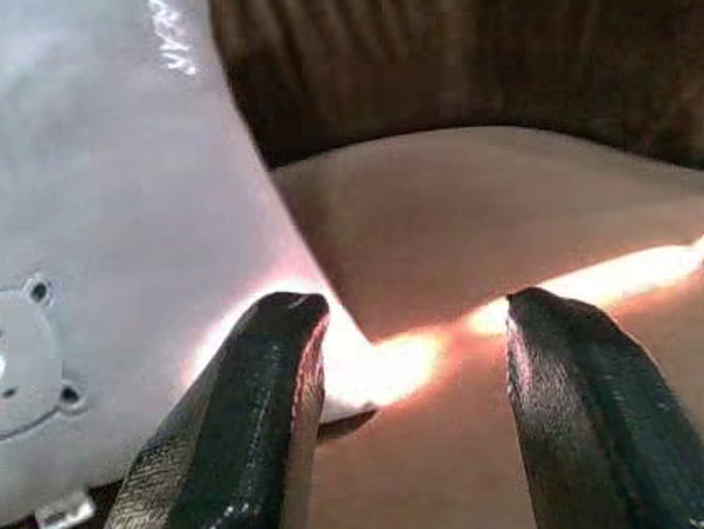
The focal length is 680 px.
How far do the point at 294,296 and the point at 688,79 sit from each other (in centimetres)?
57.3

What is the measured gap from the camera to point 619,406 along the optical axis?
68 mm

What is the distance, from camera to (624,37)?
0.583 m

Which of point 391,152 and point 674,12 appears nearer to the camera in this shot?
point 674,12

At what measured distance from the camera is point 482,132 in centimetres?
70.4

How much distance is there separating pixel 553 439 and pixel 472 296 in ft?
1.283

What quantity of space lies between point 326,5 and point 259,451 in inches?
25.55

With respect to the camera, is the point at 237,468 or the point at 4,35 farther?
the point at 4,35

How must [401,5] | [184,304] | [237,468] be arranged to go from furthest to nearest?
[401,5] → [184,304] → [237,468]

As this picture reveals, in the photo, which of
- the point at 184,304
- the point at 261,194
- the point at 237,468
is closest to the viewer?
the point at 237,468

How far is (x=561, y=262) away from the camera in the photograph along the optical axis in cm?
48.6

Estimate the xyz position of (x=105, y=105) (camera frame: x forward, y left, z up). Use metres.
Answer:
(0.382, 0.138, 0.089)

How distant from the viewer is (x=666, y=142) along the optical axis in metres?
0.603

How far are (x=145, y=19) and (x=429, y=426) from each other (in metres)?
0.305

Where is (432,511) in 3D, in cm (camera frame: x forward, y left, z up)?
(36.7, -4.4, -13.3)

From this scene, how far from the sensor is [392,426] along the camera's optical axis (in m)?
0.396

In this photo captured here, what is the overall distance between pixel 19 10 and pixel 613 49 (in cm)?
47.2

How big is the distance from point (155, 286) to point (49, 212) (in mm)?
68

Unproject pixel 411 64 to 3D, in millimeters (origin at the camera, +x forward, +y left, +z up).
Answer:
(688, -60, 203)

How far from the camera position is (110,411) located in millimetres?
334

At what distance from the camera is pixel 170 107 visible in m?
0.401

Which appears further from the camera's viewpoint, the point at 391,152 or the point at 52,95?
the point at 391,152

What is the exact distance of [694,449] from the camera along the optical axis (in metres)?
0.063
